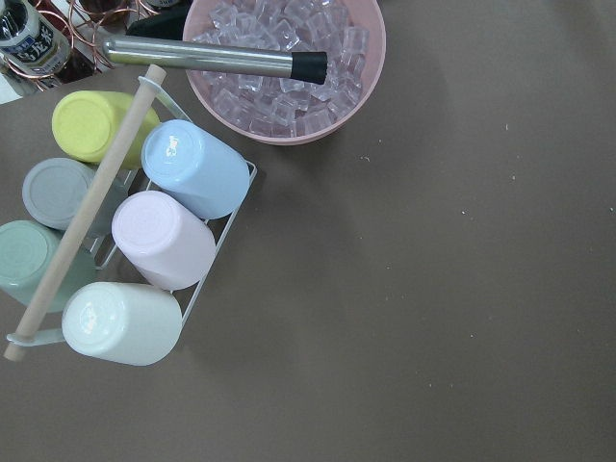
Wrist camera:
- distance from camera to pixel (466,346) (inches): 19.3
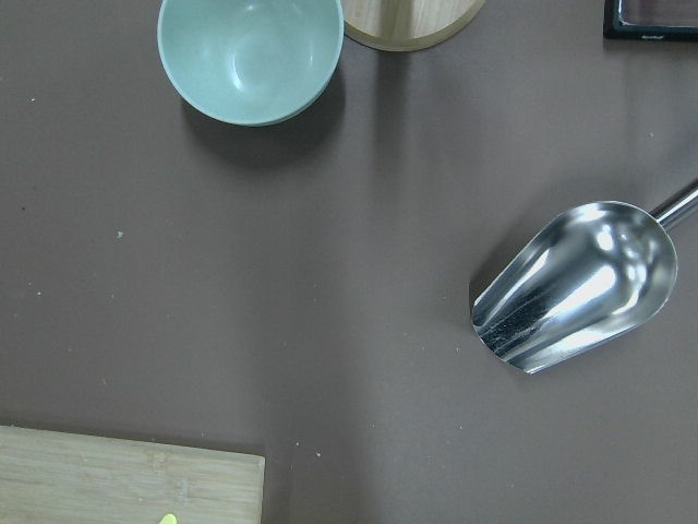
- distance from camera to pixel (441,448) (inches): 15.8
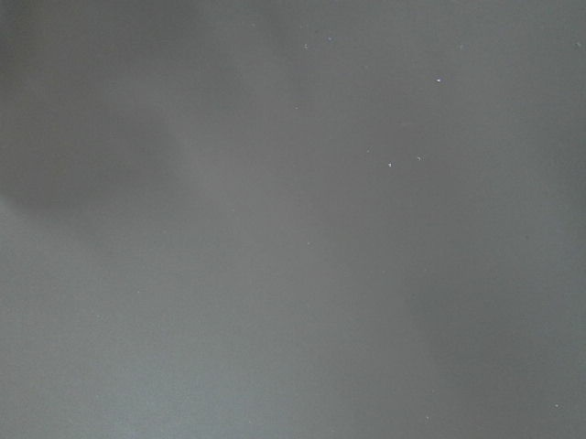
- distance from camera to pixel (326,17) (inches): 11.5
